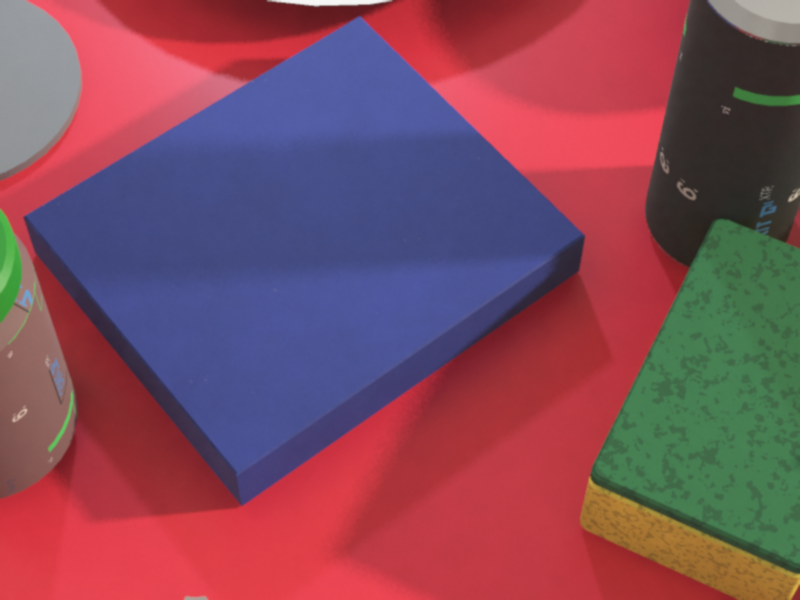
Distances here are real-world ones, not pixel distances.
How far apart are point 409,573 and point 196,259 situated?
13.0 centimetres

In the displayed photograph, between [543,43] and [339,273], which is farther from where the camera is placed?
[543,43]

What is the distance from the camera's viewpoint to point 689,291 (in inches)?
21.72

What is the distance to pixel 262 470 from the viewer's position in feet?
1.79

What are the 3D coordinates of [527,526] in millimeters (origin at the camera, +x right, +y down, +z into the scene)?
(42, 74, 551)

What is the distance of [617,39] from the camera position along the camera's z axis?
662 millimetres

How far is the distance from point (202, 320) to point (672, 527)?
0.556 ft

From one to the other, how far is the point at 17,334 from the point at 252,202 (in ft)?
0.41

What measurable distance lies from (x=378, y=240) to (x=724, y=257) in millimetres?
118

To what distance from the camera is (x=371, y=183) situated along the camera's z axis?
594mm

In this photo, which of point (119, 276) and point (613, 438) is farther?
point (119, 276)

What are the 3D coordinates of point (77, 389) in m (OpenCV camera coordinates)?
(-0.111, 0.031, 0.578)

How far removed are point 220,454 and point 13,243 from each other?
10.1cm

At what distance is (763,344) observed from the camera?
1.776ft

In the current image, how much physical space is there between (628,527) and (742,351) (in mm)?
67

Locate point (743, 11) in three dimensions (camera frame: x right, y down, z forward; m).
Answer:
(0.101, -0.085, 0.494)

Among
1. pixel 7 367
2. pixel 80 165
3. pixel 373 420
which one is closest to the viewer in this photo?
pixel 7 367

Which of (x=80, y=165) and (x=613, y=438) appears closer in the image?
(x=613, y=438)

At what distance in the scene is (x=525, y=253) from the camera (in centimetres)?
57.9

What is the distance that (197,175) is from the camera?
1.955 ft

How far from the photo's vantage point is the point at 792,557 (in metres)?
0.50

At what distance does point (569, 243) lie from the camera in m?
0.58

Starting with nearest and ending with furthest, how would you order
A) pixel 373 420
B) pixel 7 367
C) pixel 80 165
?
pixel 7 367 → pixel 373 420 → pixel 80 165
